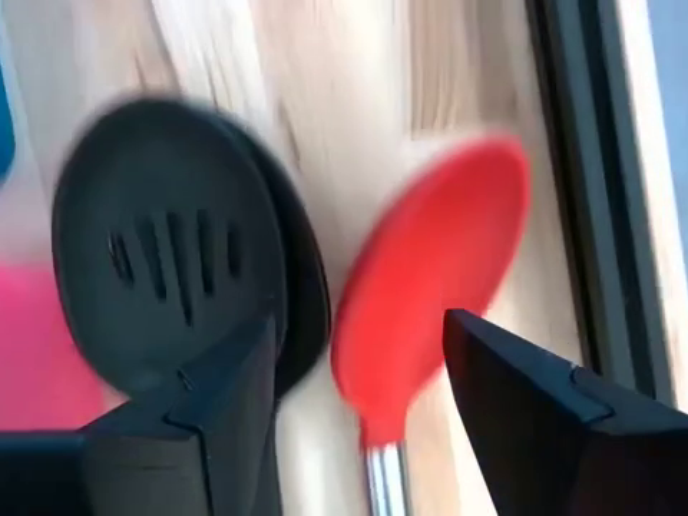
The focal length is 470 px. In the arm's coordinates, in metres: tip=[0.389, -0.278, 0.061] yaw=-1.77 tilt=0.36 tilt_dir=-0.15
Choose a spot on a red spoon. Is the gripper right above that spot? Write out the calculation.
Red spoon: at (433, 260)
Going straight down, the gripper lands at: (363, 318)
Gap right in the image ≈ 0.021 m
Gap up in the image ≈ 0.017 m
Image right, in the arm's axes = (cos(yaw), sin(yaw)) = (cos(-1.77), sin(-1.77)) = (-0.198, -0.980)
Image up, in the arm's axes = (-sin(yaw), cos(yaw)) = (0.980, -0.198)
Move = gap right × image right + gap up × image up = 0.021 × (-0.198, -0.980) + 0.017 × (0.980, -0.198) = (0.013, -0.024) m
Goal = tip + move = (0.389, -0.278) + (0.013, -0.024) = (0.402, -0.302) m
Length of the move = √(0.013² + (-0.024)²) = 0.027 m
Lined up (within 0.02 m)? 0.027 ≥ 0.02, so no
